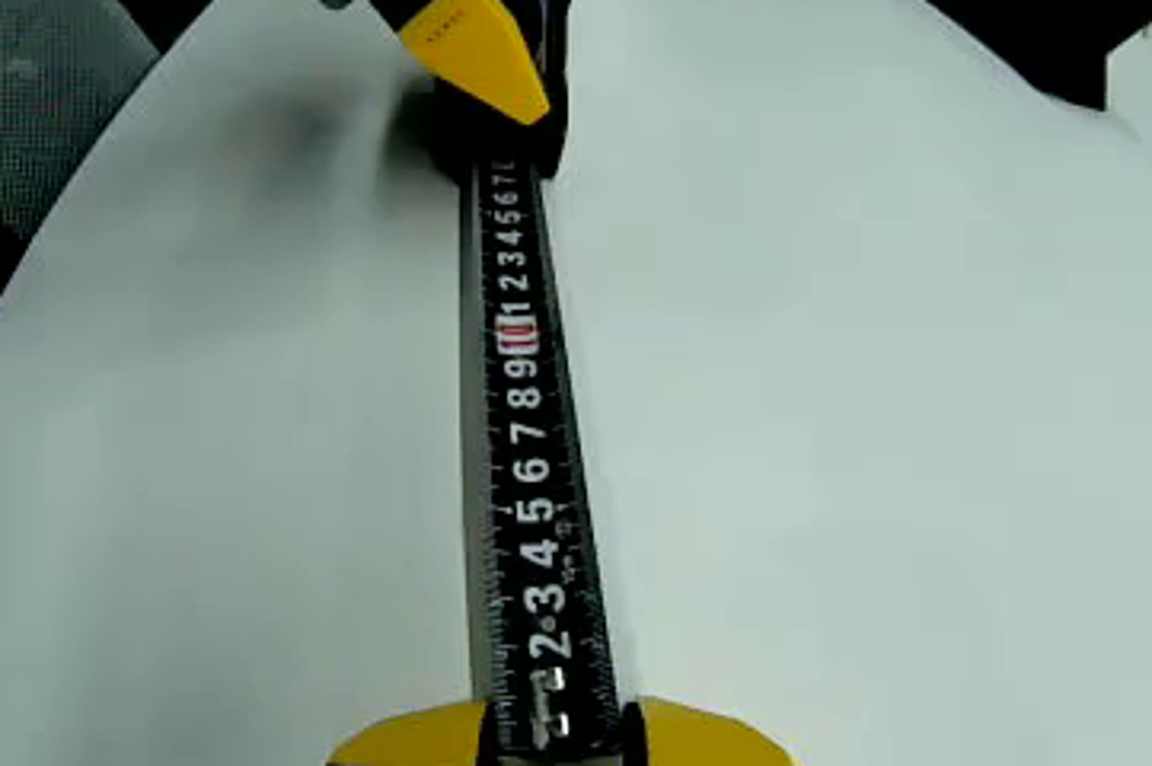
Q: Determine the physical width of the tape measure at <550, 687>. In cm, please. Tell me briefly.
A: 2.4 centimetres or so.
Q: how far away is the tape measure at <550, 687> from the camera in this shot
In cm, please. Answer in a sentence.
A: It's 11.2 centimetres away.
